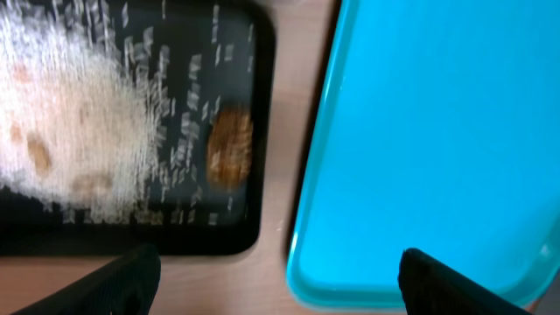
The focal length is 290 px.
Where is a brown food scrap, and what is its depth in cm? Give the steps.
Pixel: (228, 150)
Endpoints: (228, 188), (230, 109)
Size in pixels = sqrt((230 - 228)**2 + (188 - 109)**2) = 79 px
Physical size ~ 6.1 cm
Distance = focal length * physical size / size in pixels = 290 * 6.1 / 79 = 22.4 cm
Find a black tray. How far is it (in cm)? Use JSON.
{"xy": [216, 231], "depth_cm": 24.6}
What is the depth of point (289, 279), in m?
0.264
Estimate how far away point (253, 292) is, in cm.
28.2
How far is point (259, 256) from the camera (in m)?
0.269
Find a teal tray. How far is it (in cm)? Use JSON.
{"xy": [432, 178], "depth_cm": 26.4}
